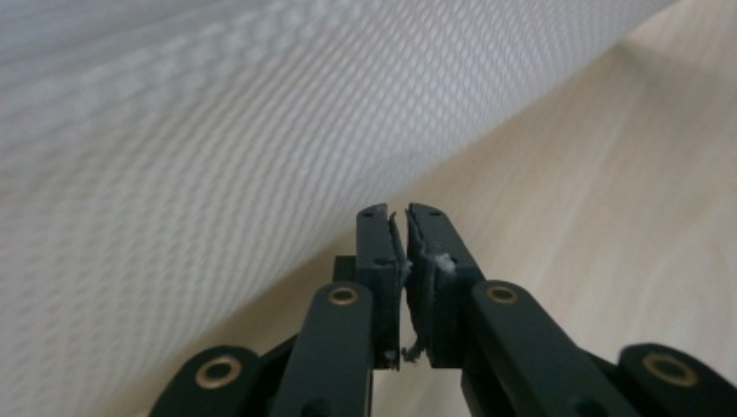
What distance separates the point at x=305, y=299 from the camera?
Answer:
11.6 cm
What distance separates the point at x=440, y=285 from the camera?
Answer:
7.1 cm
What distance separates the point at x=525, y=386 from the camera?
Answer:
4.7 cm
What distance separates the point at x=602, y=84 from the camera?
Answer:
17.2 cm
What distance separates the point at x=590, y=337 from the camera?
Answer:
12.6 cm
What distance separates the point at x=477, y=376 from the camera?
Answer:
6.7 cm
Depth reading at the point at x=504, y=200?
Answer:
14.5 cm
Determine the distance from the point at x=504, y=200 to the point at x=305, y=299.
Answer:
8.4 cm
